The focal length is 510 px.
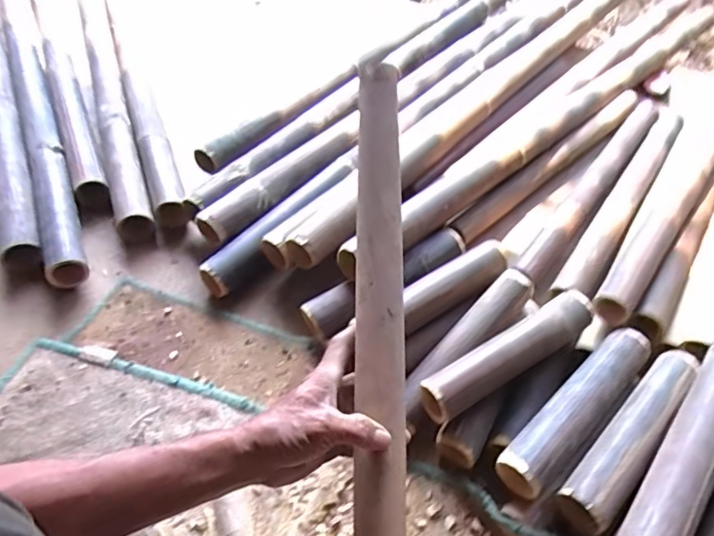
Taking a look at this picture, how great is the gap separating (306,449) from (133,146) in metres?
0.763

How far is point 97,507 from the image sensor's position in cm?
38.2

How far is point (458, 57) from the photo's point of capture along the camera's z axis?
4.081 ft

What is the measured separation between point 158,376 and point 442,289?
16.71 inches

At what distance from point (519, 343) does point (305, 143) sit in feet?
1.896

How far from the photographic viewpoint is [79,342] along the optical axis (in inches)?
30.74

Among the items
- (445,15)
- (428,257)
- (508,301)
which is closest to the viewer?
(508,301)

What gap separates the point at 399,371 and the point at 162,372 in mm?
417

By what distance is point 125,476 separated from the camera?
0.391 m

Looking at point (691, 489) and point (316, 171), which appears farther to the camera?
point (316, 171)

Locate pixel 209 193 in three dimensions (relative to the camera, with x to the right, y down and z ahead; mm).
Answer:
(-249, -127, 887)

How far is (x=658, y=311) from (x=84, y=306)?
87.7cm

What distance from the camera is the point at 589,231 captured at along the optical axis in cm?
87.9

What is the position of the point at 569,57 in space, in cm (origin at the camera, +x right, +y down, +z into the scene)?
(53.9, -53.4, 128.0)

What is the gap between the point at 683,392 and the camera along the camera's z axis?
61.0cm

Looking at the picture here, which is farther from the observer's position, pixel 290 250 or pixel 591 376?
pixel 290 250

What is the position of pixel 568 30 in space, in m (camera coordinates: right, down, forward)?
(0.533, -0.598, 1.274)

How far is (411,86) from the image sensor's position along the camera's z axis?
3.826 ft

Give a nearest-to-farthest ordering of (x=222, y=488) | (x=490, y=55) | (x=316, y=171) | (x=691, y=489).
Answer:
(x=222, y=488) → (x=691, y=489) → (x=316, y=171) → (x=490, y=55)

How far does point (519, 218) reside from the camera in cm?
96.6

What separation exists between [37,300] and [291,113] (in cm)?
57.7

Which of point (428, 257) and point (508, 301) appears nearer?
point (508, 301)

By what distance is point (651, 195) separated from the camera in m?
0.946
